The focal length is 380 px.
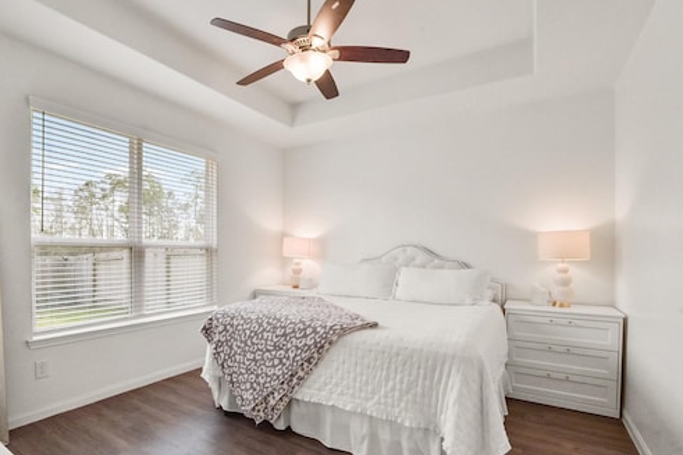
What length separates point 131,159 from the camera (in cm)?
310

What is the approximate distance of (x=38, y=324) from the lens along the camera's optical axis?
242cm

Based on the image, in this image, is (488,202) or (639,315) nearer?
(639,315)

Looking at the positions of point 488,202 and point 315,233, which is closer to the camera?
point 488,202

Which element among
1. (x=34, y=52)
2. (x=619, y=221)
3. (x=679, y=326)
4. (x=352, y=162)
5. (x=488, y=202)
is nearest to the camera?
(x=679, y=326)

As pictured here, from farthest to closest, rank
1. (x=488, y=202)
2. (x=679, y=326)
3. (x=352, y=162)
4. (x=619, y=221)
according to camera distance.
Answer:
1. (x=352, y=162)
2. (x=488, y=202)
3. (x=619, y=221)
4. (x=679, y=326)

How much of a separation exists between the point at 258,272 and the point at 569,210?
3217 millimetres

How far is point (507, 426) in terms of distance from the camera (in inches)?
105

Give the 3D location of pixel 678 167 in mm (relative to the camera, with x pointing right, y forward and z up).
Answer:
(1561, 1982, 273)

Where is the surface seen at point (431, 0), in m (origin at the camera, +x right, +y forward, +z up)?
(0.58, 2.66, 1.49)

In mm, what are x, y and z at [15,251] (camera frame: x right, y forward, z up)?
(-2192, 2324, -158)

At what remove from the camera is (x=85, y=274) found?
2.73 metres

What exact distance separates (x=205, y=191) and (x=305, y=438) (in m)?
2.59

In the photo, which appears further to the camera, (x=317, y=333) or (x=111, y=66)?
(x=111, y=66)

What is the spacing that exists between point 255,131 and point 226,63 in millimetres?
1051

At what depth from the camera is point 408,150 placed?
428 centimetres

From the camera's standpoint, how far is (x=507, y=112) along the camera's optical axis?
3868 millimetres

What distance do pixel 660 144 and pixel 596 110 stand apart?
143 cm

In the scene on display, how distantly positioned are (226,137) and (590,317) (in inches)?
145

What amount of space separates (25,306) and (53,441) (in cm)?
91

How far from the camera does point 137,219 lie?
10.2 feet

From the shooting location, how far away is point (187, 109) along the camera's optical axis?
3.62 m

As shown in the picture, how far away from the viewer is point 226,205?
4.08 m
